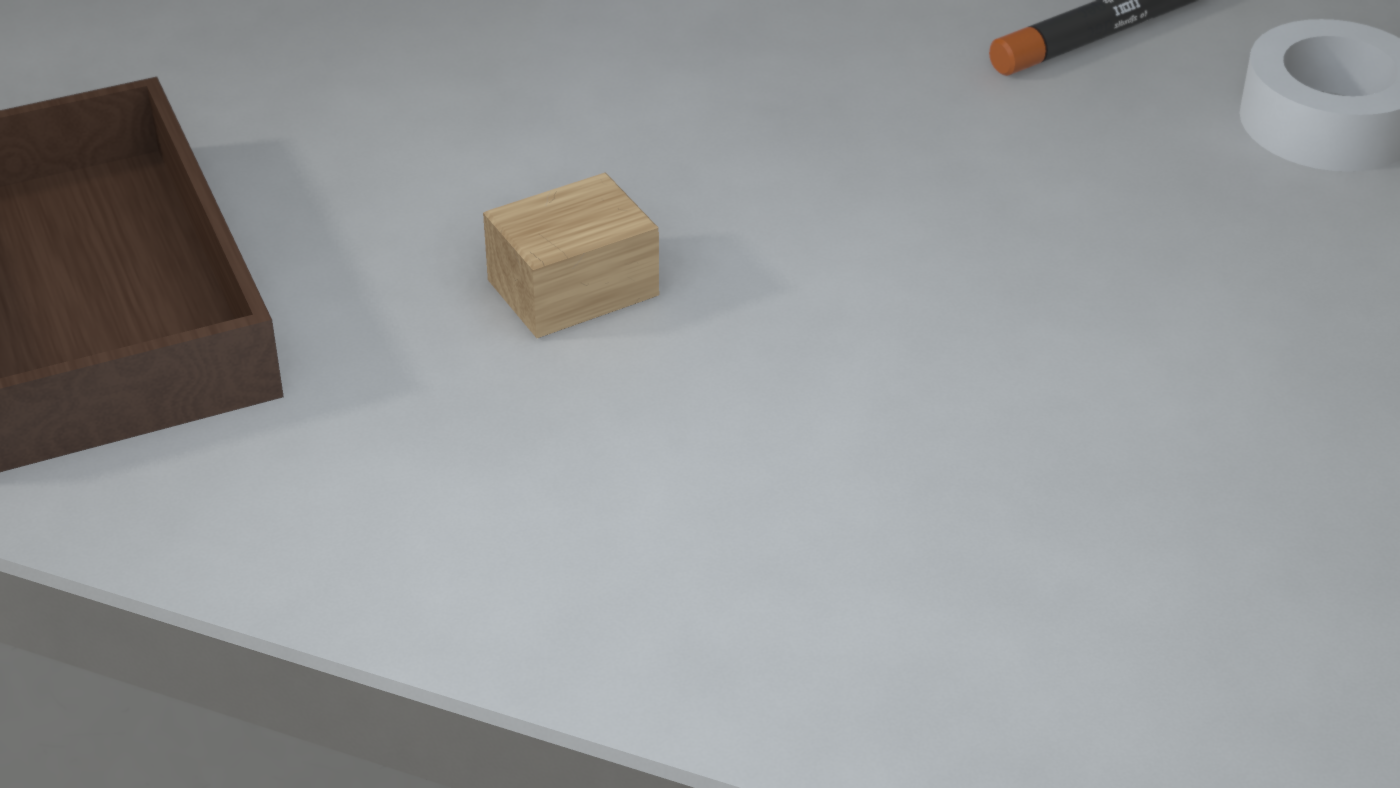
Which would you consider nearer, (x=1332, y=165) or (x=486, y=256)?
(x=486, y=256)

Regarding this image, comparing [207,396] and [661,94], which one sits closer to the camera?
[207,396]

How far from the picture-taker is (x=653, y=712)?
0.486 metres

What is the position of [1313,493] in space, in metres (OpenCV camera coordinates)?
(0.146, 0.024, 0.540)

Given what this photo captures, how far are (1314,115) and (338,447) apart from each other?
286 mm

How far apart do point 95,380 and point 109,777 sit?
3.081 feet

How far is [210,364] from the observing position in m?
0.549

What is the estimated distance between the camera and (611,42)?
692mm

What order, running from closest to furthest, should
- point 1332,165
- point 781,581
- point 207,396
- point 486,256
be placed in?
point 781,581 → point 207,396 → point 486,256 → point 1332,165

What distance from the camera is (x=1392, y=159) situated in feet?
2.111

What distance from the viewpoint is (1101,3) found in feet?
2.258

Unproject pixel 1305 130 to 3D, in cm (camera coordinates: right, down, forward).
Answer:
(17.0, -7.4, 63.7)

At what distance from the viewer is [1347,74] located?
667mm

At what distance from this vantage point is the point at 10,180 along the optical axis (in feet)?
2.058

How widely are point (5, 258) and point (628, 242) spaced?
16.8 centimetres

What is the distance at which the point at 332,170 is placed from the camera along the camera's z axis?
2.098 ft

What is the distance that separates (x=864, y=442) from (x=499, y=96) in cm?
18.2

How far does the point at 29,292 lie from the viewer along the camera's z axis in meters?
0.591

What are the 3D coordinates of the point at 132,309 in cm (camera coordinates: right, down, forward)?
(-14.6, -2.2, 58.6)

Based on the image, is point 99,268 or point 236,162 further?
point 236,162

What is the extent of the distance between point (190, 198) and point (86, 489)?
0.324ft

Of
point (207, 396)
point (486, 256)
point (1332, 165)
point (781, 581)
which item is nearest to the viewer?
point (781, 581)

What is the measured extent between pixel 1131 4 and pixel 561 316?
22.2 cm
